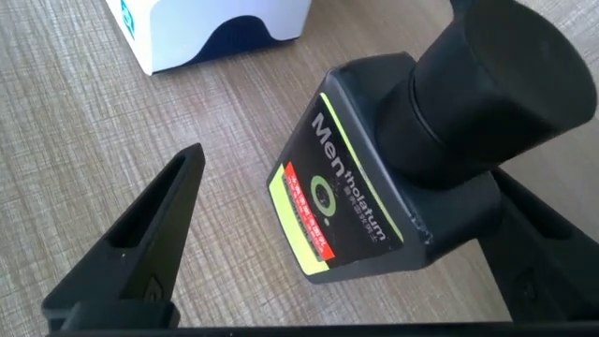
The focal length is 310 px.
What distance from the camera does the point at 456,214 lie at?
0.09 meters

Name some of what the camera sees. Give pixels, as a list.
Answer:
- scanner [211, 27]

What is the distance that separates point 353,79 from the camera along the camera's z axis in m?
0.09

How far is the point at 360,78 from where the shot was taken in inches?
3.73

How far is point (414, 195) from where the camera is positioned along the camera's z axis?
0.280 ft

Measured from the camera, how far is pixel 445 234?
8.3 cm
